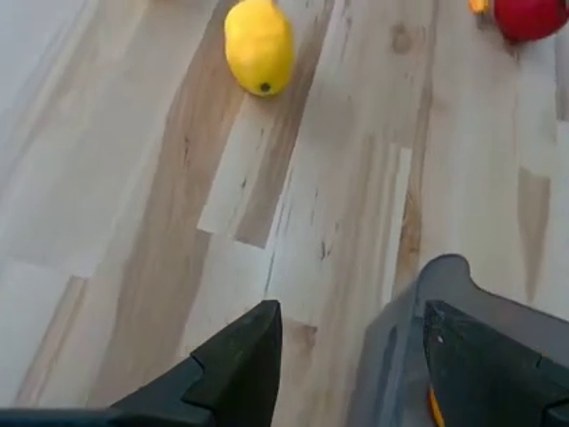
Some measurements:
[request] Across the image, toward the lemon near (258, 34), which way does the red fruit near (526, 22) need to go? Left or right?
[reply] Left
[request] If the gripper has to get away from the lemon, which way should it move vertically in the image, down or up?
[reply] Down
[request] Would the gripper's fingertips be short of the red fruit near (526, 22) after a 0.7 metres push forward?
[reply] No
